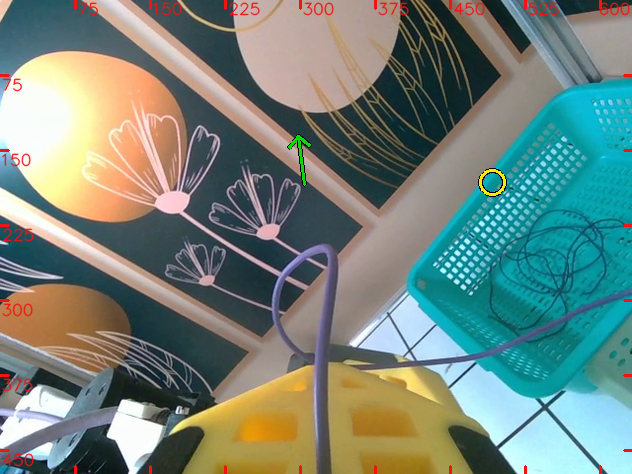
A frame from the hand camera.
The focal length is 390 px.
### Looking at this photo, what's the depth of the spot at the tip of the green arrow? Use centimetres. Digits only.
64.9

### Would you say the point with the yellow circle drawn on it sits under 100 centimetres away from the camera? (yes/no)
Yes.

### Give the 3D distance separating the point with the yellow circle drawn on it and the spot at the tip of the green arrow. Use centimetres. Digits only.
30.9

